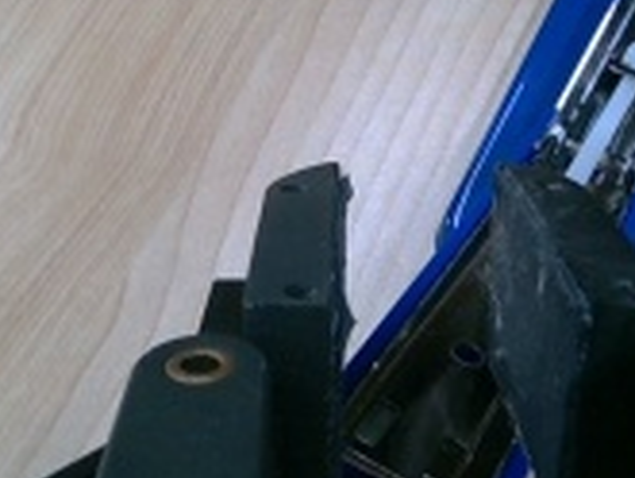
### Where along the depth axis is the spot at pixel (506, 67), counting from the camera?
20.9 centimetres from the camera.

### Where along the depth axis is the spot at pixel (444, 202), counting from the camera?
19.5 centimetres from the camera.

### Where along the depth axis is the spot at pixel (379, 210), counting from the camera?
19.6 centimetres from the camera.

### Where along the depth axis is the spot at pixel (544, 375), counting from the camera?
8.9 centimetres from the camera.

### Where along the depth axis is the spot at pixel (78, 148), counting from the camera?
21.3 centimetres from the camera.

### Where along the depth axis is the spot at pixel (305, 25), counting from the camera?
22.2 centimetres from the camera.

